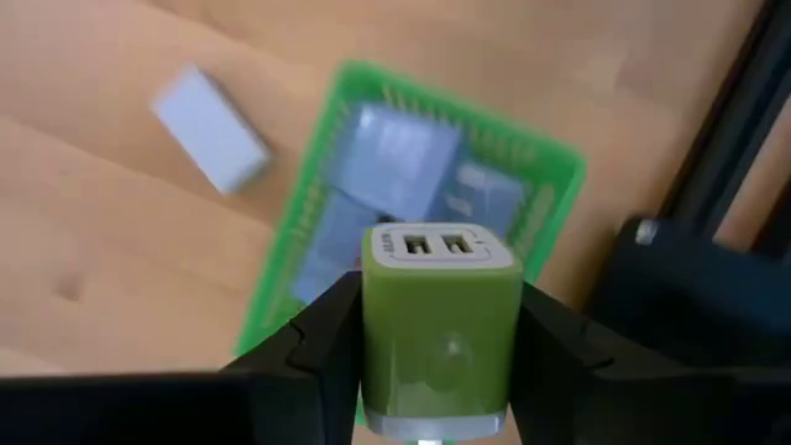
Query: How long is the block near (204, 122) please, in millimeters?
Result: Around 64 millimeters long.
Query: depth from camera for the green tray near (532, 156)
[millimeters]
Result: 178 millimeters or so.
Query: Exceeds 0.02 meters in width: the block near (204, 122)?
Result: Yes.
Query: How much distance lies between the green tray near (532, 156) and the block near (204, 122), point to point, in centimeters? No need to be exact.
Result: Estimated: 17 centimeters.
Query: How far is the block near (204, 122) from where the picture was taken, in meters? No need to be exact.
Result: 0.22 meters.
